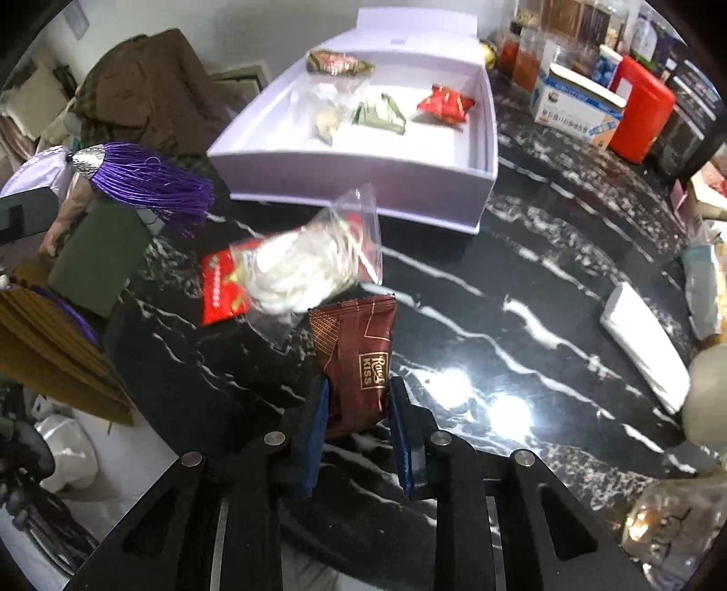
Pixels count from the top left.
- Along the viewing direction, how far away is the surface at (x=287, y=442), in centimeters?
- 7.5 cm
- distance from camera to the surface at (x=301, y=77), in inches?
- 9.9 in
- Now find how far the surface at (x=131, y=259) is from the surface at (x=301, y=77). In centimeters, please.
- 89.8 cm
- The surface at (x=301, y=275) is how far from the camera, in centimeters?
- 16.5 cm
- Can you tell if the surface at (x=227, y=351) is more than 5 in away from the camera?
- yes
